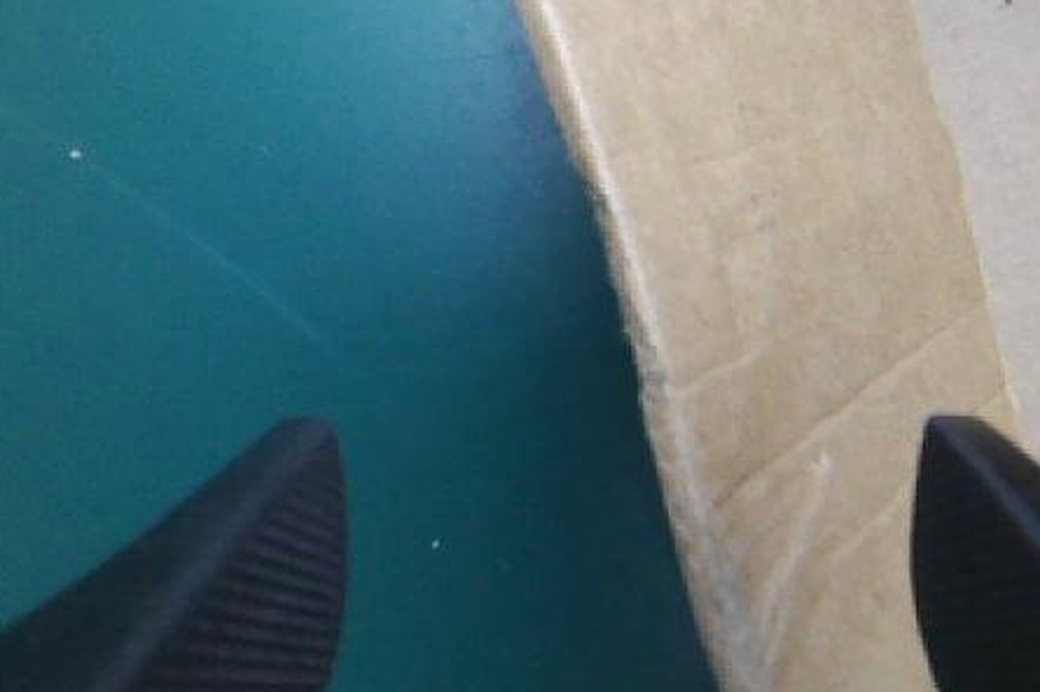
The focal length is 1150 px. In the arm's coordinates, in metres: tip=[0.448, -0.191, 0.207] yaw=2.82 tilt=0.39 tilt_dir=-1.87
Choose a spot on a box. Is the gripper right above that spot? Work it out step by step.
Box: at (1029, 167)
Where the gripper would land: (640, 359)
Offset right in the image ≈ 0.084 m
Offset up in the image ≈ 0.039 m
Image right, in the arm's axes = (cos(yaw), sin(yaw)) = (cos(2.82), sin(2.82)) = (-0.949, 0.316)
Image up, in the arm's axes = (-sin(yaw), cos(yaw)) = (-0.316, -0.949)
Move = offset right * image right + offset up * image up = 0.084 * (-0.949, 0.316) + 0.039 * (-0.316, -0.949) = (-0.092, -0.010) m
Target = tip + move = (0.448, -0.191) + (-0.092, -0.010) = (0.356, -0.201) m
Distance to move = sqrt((-0.092)^2 + (-0.010)^2) = 0.093 m
Lined up (within 0.02 m)? 0.093 >= 0.02, so no
